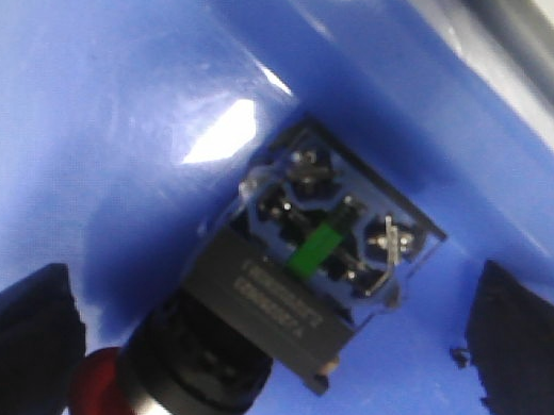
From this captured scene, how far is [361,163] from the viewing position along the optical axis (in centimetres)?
9.4

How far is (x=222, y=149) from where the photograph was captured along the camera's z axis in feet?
0.39

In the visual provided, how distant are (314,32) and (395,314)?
7.2 cm

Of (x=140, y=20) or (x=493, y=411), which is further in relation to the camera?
(x=140, y=20)

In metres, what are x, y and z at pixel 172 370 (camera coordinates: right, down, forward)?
(-0.020, 0.031, 0.100)

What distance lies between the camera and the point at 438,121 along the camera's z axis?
0.299 feet

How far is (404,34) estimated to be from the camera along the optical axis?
0.286 feet

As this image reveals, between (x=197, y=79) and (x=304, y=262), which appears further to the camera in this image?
(x=197, y=79)

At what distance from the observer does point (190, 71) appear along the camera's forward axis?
11.6cm

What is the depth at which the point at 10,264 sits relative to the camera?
13.3 cm

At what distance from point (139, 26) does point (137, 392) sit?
77 millimetres

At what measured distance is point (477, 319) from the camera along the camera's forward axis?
0.10 m

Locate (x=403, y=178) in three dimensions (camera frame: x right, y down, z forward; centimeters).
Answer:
(2.7, -0.6, 11.2)

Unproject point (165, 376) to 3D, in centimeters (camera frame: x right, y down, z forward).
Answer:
(-2.1, 3.2, 10.0)

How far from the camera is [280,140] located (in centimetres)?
9.8

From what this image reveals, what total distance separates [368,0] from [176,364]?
74mm

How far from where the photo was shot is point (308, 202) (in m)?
0.09

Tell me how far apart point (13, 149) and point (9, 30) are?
0.03 meters

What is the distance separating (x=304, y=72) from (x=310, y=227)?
3.4cm

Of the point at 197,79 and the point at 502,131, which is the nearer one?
the point at 502,131

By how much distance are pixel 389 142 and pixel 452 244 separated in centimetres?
3.5
